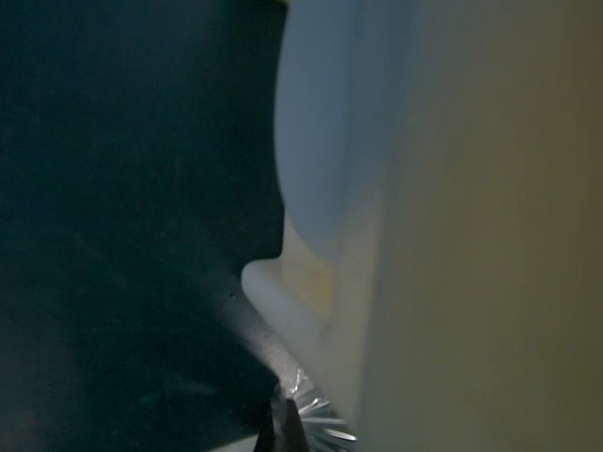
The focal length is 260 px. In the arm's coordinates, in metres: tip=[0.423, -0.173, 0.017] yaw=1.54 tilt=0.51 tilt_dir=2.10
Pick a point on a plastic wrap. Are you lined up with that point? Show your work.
Plastic wrap: at (317, 412)
Spot straight below the gripper: (282, 393)
Gap right in the picture ≈ 0.011 m
Gap up in the picture ≈ -0.008 m
Picture right, in the arm's axes = (cos(yaw), sin(yaw)) = (cos(1.54), sin(1.54)) = (0.031, 1.000)
Picture up, in the arm's axes = (-sin(yaw), cos(yaw)) = (-1.000, 0.031)
Move = gap right × picture right + gap up × picture up = 0.011 × (0.031, 1.000) + (-0.008) × (-1.000, 0.031) = (0.008, 0.011) m
Goal = tip + move = (0.423, -0.173) + (0.008, 0.011) = (0.431, -0.162) m
Distance to move = √(0.008² + 0.011²) = 0.014 m
Lined up (within 0.02 m)? 0.014 < 0.02, so yes
